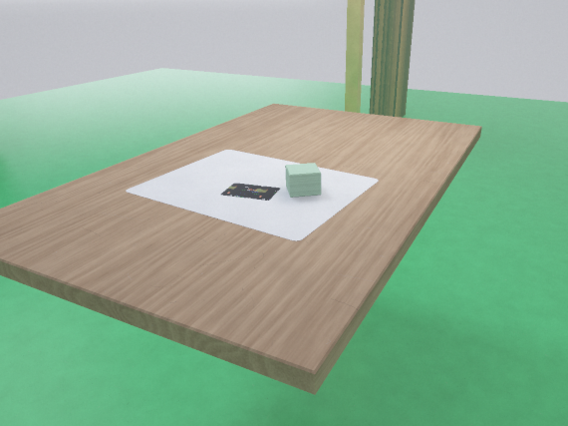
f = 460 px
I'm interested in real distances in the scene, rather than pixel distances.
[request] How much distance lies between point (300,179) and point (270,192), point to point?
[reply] 6.2 cm
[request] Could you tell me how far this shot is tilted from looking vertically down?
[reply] 65°
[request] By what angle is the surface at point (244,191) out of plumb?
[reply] 90°
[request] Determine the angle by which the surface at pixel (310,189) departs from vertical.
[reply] 0°
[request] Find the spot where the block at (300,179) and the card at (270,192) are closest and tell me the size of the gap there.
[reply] 1.1 cm
